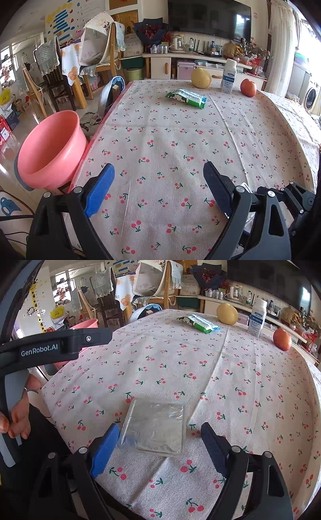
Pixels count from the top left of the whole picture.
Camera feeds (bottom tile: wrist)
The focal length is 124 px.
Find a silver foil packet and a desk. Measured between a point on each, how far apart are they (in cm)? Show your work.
Silver foil packet: at (154, 427), depth ≈ 11.6 cm
Desk: at (221, 379), depth ≈ 16.5 cm
Gap in the image plane ≈ 10.7 cm
Depth gap = 16.5 - 11.6 = 4.9 cm
Total distance = √(gap in the image plane² + depth gap²) = √(10.7² + 4.9²) = 11.8 cm
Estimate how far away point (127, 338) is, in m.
0.274
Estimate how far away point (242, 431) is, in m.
0.112
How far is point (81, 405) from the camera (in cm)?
15.0
